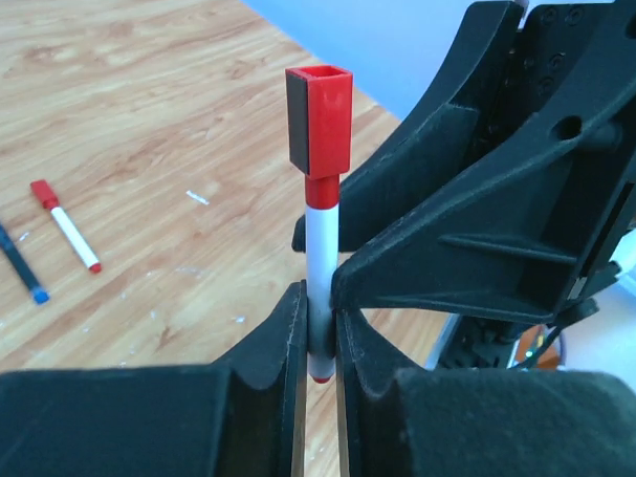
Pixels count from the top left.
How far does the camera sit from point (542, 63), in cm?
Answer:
14.6
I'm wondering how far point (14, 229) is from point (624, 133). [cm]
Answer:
41.9
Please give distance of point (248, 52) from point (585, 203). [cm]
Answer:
60.6
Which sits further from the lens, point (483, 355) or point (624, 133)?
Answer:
point (483, 355)
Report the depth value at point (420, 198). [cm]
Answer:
16.0
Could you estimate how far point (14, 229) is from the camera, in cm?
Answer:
34.9
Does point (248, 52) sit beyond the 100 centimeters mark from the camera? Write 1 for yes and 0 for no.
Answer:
0
